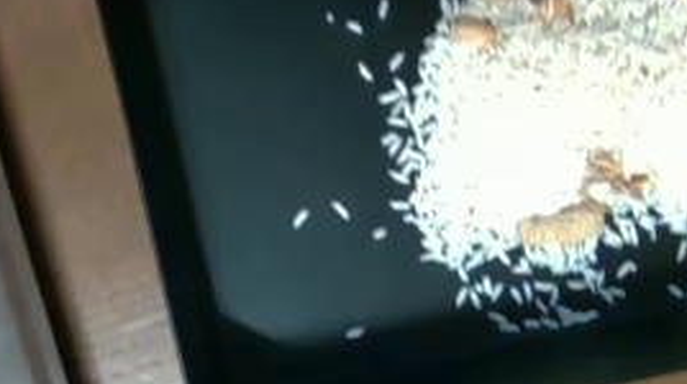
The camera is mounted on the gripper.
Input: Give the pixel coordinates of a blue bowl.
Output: Blue bowl not found
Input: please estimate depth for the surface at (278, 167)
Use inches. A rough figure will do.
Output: 11 in
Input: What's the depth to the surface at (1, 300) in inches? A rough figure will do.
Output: 10 in
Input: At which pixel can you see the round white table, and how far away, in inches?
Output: Round white table not found
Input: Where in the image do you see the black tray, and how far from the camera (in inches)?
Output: (224, 316), 11 in
